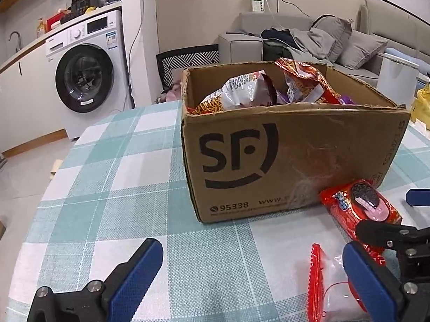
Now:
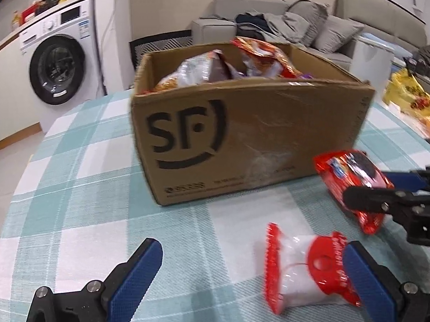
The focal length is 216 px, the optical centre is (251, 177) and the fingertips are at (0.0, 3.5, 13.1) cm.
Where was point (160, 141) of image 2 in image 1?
[211, 161]
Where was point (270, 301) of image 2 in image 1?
[313, 318]
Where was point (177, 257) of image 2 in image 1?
[220, 275]
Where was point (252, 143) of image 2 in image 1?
[298, 165]
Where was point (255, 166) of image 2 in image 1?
[299, 188]
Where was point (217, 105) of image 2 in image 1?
[270, 129]
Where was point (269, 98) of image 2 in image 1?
[317, 123]
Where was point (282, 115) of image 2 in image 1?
[328, 139]
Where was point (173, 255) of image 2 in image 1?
[215, 272]
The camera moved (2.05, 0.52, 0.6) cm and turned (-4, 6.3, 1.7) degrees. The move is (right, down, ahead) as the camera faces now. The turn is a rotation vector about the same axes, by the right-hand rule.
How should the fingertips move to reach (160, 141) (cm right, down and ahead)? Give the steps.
In image 1: (211, 161)
Lens distortion: too large to triangulate
Depth ≈ 15.8 cm
Right of the camera ≈ -7.2 cm
Down from the camera ≈ -2.9 cm
Offset = (right, down, depth) - fingertips = (-7.2, -2.9, 15.8) - (0.0, 3.5, 13.1) = (-7.2, -6.4, 2.7) cm
Between the fingers? no
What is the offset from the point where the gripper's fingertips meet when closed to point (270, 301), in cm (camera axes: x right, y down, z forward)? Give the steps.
In image 1: (313, 318)
Lens distortion: too large to triangulate
Depth ≈ 14.4 cm
Right of the camera ≈ 1.5 cm
Down from the camera ≈ 9.4 cm
Offset = (right, down, depth) - fingertips = (1.5, 9.4, 14.4) - (0.0, 3.5, 13.1) = (1.5, 5.9, 1.3) cm
Between the fingers? no
